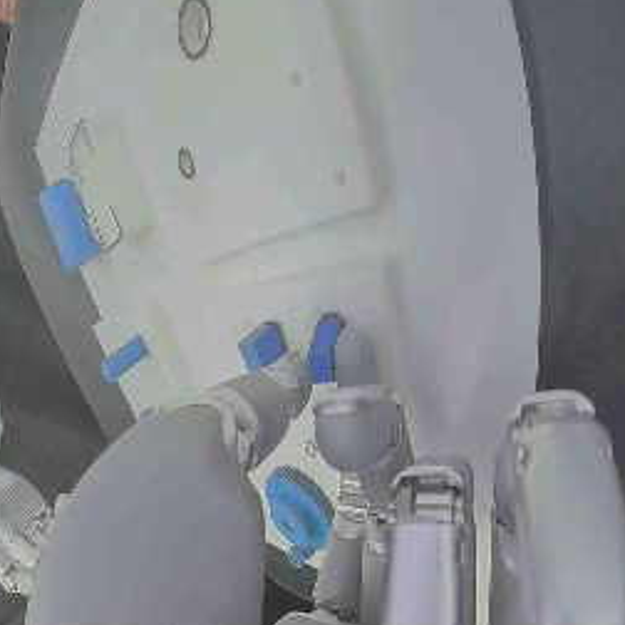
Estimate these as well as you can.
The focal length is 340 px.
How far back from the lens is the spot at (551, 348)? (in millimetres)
Estimated at 99 millimetres.
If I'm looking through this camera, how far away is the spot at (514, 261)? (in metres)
It's roughly 0.098 metres from the lens.
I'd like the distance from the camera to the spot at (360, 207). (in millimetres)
Roughly 120 millimetres from the viewpoint.
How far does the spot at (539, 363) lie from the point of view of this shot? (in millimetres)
103 millimetres or so.
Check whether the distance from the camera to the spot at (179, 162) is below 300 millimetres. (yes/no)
Yes
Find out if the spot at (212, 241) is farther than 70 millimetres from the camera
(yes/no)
Yes
